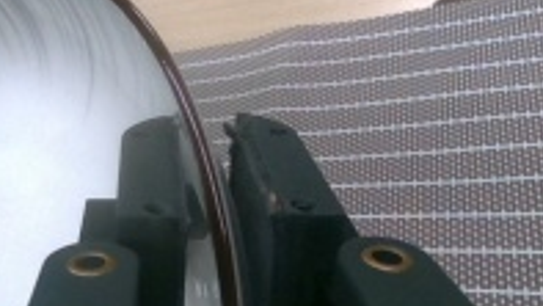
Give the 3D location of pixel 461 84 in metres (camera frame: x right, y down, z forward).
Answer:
(0.069, -0.026, 0.242)

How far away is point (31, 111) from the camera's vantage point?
0.17 meters

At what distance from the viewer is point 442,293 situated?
0.07m

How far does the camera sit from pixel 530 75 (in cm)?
23.5

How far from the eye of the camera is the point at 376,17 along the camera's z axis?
28.0cm

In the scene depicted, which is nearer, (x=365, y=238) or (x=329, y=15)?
(x=365, y=238)

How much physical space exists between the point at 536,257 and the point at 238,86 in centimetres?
13.9

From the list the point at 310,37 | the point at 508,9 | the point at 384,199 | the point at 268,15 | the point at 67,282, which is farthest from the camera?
the point at 268,15

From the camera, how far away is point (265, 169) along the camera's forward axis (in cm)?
8.7

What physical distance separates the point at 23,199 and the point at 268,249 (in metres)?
0.12

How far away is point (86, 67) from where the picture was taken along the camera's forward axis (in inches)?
6.19

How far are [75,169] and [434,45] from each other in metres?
0.16

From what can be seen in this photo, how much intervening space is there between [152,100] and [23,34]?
51 millimetres

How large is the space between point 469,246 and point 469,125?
48 mm

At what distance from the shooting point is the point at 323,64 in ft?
0.89

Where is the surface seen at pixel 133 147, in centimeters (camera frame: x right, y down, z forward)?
(-2.1, -0.1, 9.1)

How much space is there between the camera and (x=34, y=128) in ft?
0.56

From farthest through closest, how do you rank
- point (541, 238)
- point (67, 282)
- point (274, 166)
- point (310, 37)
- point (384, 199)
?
point (310, 37), point (384, 199), point (541, 238), point (274, 166), point (67, 282)

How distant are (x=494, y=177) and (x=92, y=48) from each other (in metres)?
0.14

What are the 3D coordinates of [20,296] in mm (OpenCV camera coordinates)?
(-74, 43, 170)

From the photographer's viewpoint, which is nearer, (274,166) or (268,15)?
(274,166)

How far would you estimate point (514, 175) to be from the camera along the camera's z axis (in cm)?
21.3

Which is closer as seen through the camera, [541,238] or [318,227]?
[318,227]
